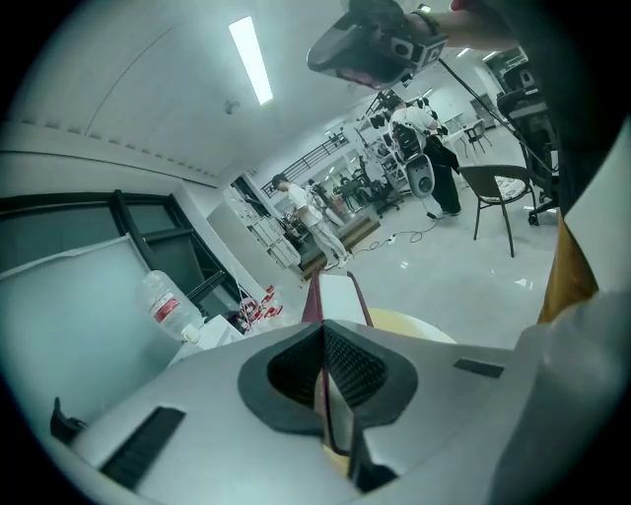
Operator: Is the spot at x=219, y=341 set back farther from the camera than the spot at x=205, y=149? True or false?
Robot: False
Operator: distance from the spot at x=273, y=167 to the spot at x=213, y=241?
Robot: 5.67 m
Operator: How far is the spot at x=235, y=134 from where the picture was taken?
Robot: 2.02 m
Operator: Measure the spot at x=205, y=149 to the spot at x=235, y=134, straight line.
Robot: 0.58 m
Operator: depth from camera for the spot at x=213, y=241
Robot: 1.92 m
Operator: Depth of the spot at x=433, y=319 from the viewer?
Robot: 0.80 m
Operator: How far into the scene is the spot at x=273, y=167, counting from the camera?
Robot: 6.23 m
